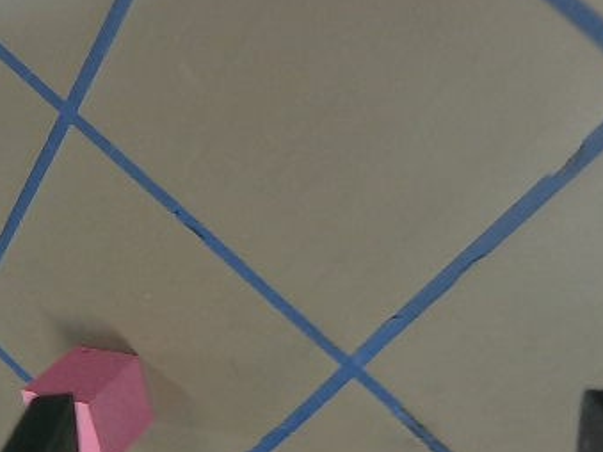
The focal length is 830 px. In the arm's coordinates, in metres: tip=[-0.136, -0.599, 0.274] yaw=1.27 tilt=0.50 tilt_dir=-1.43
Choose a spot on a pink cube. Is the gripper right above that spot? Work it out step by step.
Pink cube: pixel (104, 379)
Going straight down, the gripper lands at: (563, 72)
Gap right in the picture ≈ -0.263 m
Gap up in the picture ≈ -0.227 m
Picture right, in the arm's axes = (cos(yaw), sin(yaw)) = (cos(1.27), sin(1.27)) = (0.296, 0.955)
Picture up, in the arm's axes = (-sin(yaw), cos(yaw)) = (-0.955, 0.296)
Move = gap right * picture right + gap up * picture up = -0.263 * (0.296, 0.955) + (-0.227) * (-0.955, 0.296) = (0.139, -0.318) m
New position = tip + move = (-0.136, -0.599) + (0.139, -0.318) = (0.003, -0.917) m
Distance to move = sqrt(0.139^2 + (-0.318)^2) = 0.347 m
Lined up (within 0.02 m)? 0.347 >= 0.02, so no
